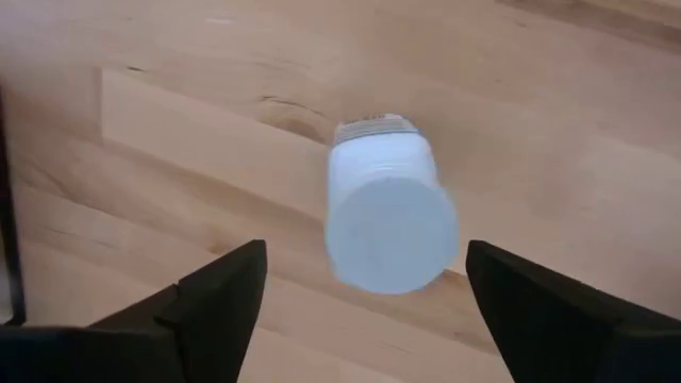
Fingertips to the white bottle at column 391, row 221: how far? approximately 1.5 centimeters
